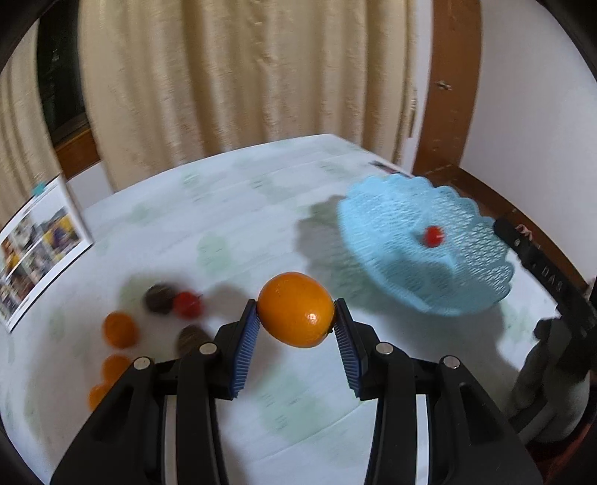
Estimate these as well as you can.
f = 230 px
The width across the round orange citrus fruit at <295, 309> works out to 3.9 cm.
By my estimate, the small red tomato at <187, 303> is 19.0 cm from the camera.
